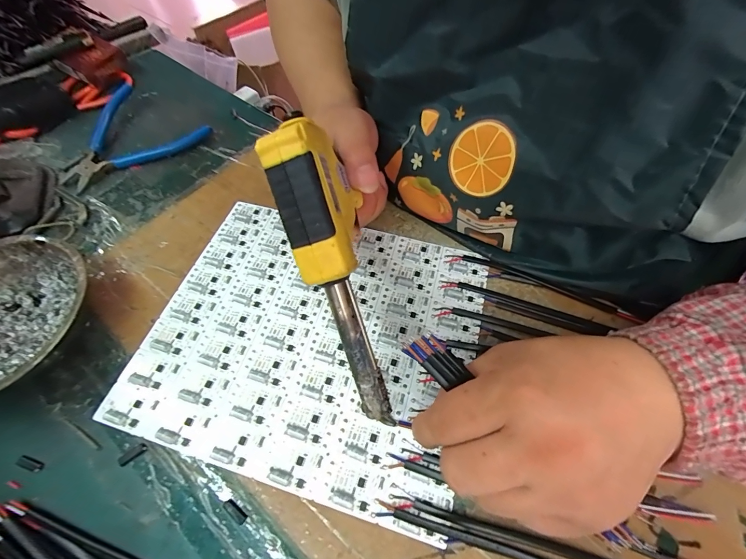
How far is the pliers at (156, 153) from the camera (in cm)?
36.3
